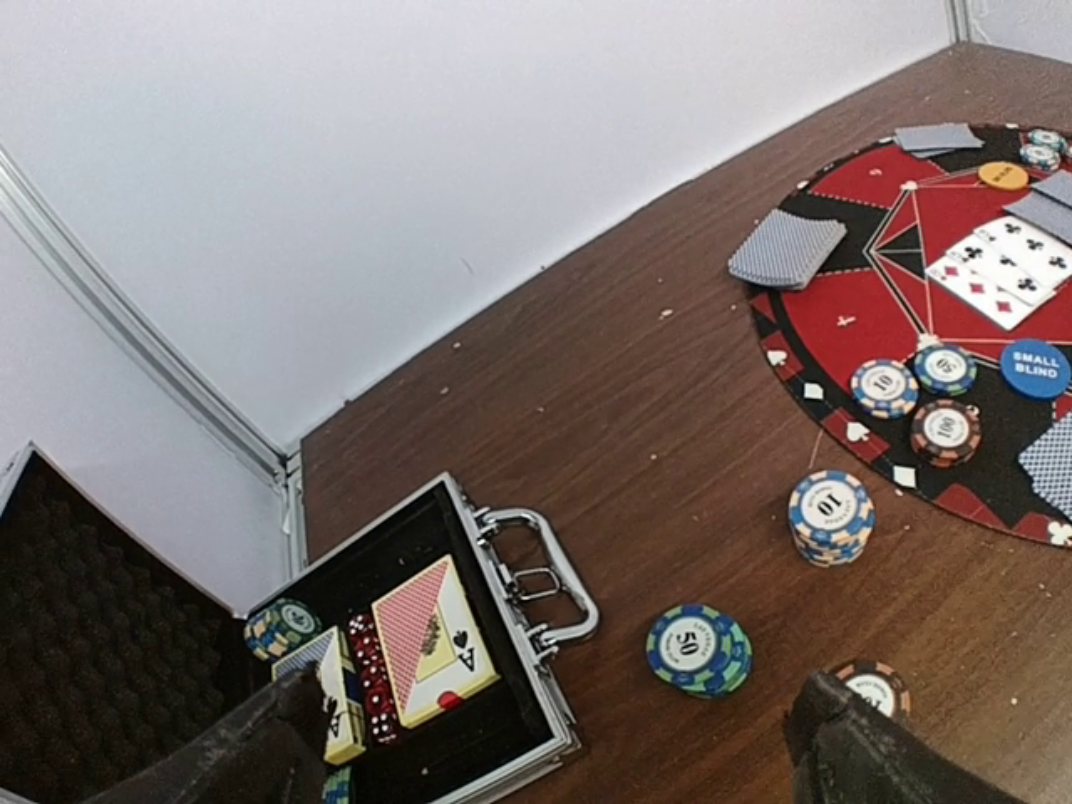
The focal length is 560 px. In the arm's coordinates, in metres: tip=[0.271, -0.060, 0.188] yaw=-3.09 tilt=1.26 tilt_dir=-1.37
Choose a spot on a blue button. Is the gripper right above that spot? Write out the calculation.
Blue button: pixel (1035, 369)
Going straight down, the gripper lands at: (720, 798)
Gap right in the picture ≈ 0.240 m
Gap up in the picture ≈ 0.175 m
Picture right, in the arm's axes = (cos(yaw), sin(yaw)) = (cos(-3.09), sin(-3.09)) = (-0.999, -0.052)
Picture up, in the arm's axes = (-sin(yaw), cos(yaw)) = (0.052, -0.999)
Move = gap right × picture right + gap up × picture up = 0.240 × (-0.999, -0.052) + 0.175 × (0.052, -0.999) = (-0.231, -0.187) m
Target = tip + move = (0.271, -0.060) + (-0.231, -0.187) = (0.040, -0.247) m
Distance to move = √((-0.231)² + (-0.187)²) = 0.297 m
Lined up (within 0.02 m)? 0.297 ≥ 0.02, so no
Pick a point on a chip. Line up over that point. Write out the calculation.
Chip: pixel (883, 386)
Going straight down, the gripper lands at: (720, 798)
Gap right in the picture ≈ 0.139 m
Gap up in the picture ≈ 0.198 m
Picture right, in the arm's axes = (cos(yaw), sin(yaw)) = (cos(-3.09), sin(-3.09)) = (-0.999, -0.052)
Picture up, in the arm's axes = (-sin(yaw), cos(yaw)) = (0.052, -0.999)
Move = gap right × picture right + gap up × picture up = 0.139 × (-0.999, -0.052) + 0.198 × (0.052, -0.999) = (-0.129, -0.205) m
Target = tip + move = (0.271, -0.060) + (-0.129, -0.205) = (0.142, -0.265) m
Distance to move = √((-0.129)² + (-0.205)²) = 0.242 m
Lined up before the move (within 0.02 m)? 0.242 ≥ 0.02, so no
